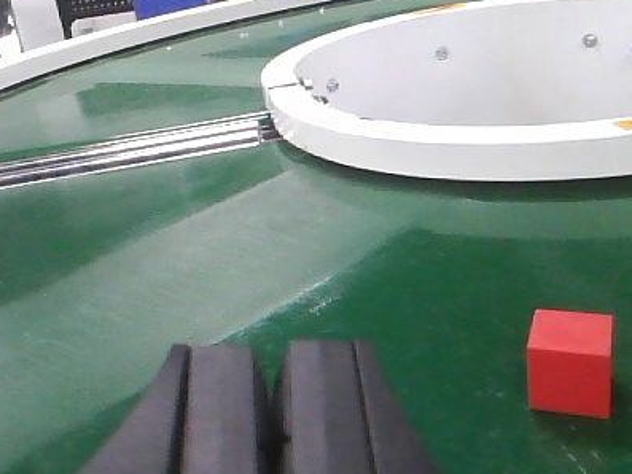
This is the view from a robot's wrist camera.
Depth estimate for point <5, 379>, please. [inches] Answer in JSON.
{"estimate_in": 18.2}
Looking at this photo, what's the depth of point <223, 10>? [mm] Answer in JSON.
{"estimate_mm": 1564}
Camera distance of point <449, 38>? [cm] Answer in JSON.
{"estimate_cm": 116.6}
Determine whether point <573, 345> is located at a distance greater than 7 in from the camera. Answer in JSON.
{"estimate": true}
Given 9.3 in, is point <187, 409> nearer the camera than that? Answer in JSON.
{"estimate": true}
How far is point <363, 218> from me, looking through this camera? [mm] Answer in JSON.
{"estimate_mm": 609}
